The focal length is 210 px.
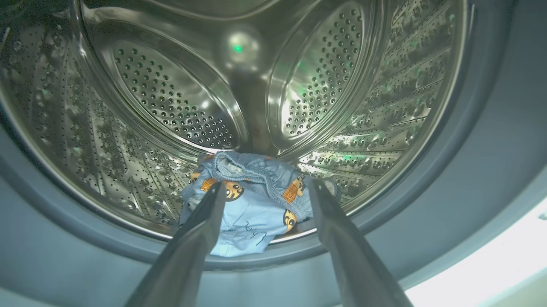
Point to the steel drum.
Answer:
[171,98]

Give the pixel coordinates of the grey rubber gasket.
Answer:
(482, 171)

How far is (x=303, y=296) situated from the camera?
17.8 cm

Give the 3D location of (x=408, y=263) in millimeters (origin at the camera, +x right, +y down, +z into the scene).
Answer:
(90, 76, 134)

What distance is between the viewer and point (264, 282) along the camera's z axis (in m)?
0.195

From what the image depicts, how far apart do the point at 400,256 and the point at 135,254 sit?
219 mm

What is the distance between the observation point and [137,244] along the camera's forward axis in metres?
0.188

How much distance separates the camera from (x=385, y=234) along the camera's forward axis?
0.162 metres

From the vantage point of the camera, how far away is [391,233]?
159 millimetres

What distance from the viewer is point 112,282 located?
154mm

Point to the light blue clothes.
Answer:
(252, 205)

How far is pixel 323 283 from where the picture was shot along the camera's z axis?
0.591 ft

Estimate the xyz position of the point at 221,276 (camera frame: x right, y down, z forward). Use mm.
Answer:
(-51, 125, 200)

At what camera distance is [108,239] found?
182mm
